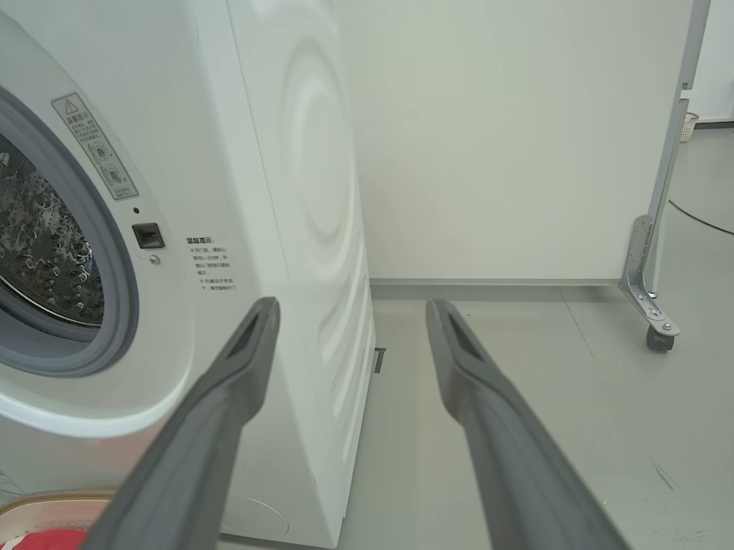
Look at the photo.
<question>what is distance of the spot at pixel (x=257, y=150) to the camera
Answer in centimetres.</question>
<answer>It's 29.5 cm away.</answer>
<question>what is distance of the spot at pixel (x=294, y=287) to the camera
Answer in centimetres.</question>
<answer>It's 36.4 cm away.</answer>
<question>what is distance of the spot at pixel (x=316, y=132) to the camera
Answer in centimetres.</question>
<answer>It's 45.4 cm away.</answer>
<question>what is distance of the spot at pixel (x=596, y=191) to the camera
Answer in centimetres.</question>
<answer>It's 86.9 cm away.</answer>
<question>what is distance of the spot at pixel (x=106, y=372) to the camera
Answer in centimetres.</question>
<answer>It's 39.5 cm away.</answer>
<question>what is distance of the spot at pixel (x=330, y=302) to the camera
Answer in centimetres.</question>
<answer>It's 49.7 cm away.</answer>
